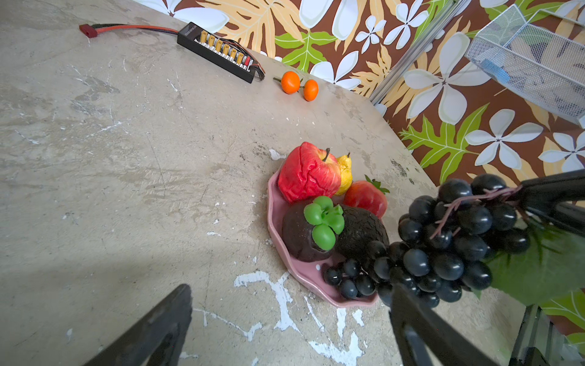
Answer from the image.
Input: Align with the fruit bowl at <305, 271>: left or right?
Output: To center on the fruit bowl, the arm must translate right.
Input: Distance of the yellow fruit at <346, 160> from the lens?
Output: The depth of the yellow fruit at <346, 160> is 0.277 m.
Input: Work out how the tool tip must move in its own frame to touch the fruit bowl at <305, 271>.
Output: Using the gripper's own axes, the move from the fingertips to the fruit bowl at <305, 271> is 0.016 m to the right, 0.089 m down and 0.091 m forward.
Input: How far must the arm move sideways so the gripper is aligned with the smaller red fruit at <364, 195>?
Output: To line the gripper up with the smaller red fruit at <364, 195>, it needs to move 0.103 m to the right.
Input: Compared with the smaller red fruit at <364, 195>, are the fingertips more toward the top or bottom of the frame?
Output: The fingertips are nearer the bottom of the frame than the smaller red fruit at <364, 195>.
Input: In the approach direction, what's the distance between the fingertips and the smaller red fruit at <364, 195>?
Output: Along the tool axis, the smaller red fruit at <364, 195> sits beyond the tool tip by 0.185 m.
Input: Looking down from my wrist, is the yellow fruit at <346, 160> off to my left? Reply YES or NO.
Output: NO
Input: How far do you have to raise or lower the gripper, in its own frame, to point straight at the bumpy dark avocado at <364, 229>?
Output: In the gripper frame, the vertical correction needed to align with the bumpy dark avocado at <364, 229> is 0.059 m down.
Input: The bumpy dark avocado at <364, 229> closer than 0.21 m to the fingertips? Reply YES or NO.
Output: YES
